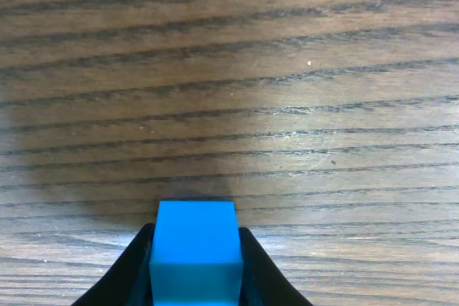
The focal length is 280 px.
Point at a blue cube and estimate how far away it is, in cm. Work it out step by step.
Location: (197, 263)
Opposite edges: (151, 253), (240, 253)
Size in the image = 240 − 151 = 89 px
Physical size ≈ 2.5 cm
Distance = focal length × physical size ÷ size in the image = 280 × 2.5 ÷ 89 = 7.9 cm
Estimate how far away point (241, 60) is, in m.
0.08
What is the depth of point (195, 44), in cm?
7.4
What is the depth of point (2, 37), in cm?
7.3
